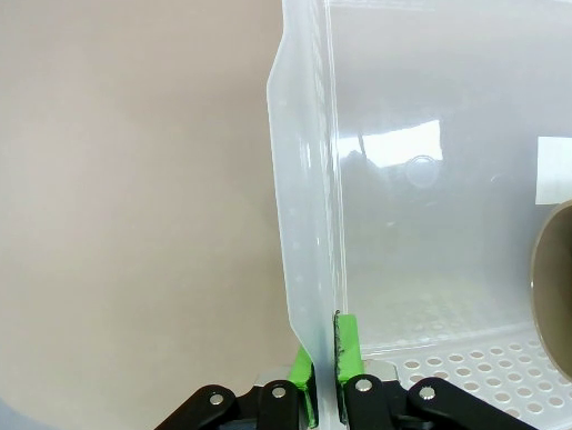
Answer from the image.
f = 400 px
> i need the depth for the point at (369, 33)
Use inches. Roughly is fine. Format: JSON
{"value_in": 8}
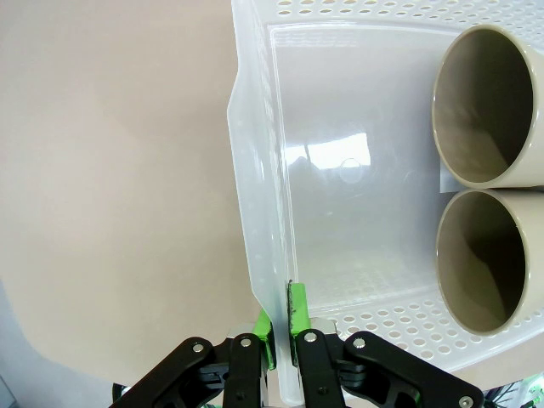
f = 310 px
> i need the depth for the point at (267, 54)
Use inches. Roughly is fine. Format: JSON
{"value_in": 8}
